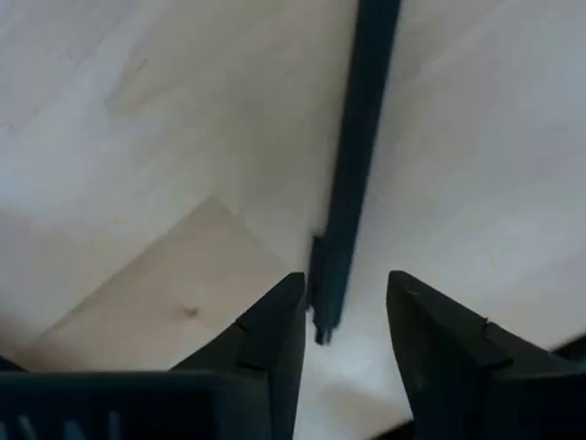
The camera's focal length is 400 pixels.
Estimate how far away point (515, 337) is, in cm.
6.7
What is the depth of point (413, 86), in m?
0.11
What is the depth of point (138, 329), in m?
0.15
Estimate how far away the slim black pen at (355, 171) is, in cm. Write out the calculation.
True span ≈ 1.0 cm
Endpoints: (334, 167), (369, 174)
Apparent span = √((369 - 334)² + (174 - 167)²) = 36 px
Distance from the camera = focal length × true span / apparent span = 400 × 1.0 / 36 = 11.1 cm
